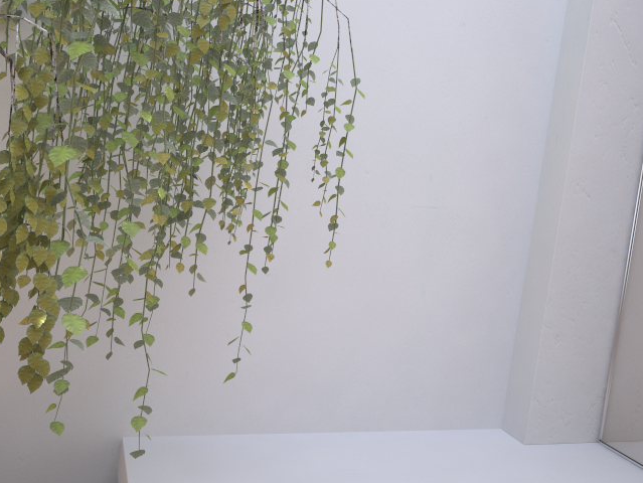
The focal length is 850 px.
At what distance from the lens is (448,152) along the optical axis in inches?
110

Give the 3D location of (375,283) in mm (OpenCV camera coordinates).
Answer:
(168, 133, 2789)

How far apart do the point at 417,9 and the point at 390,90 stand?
27 centimetres

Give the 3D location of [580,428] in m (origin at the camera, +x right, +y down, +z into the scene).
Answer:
(0.86, 0.65, 2.81)

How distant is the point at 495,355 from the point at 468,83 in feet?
3.07

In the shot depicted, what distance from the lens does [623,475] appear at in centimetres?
248

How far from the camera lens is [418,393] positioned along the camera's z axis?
2.86m

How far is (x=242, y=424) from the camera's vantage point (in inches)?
108

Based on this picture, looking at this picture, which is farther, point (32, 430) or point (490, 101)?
point (490, 101)

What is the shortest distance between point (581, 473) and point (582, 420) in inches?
13.5

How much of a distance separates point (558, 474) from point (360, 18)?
152cm

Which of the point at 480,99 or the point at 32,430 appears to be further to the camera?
the point at 480,99

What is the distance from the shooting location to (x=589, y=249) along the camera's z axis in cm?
274

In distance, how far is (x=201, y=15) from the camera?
1514mm

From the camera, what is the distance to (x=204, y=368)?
2.70m

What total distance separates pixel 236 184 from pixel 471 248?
1.17 m

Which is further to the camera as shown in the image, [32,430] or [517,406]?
[517,406]

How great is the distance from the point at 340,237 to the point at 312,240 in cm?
8

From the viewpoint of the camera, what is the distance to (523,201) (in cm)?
287

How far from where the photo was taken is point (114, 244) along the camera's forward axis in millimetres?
2615

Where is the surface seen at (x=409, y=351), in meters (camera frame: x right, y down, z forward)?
(0.28, 0.36, 2.84)
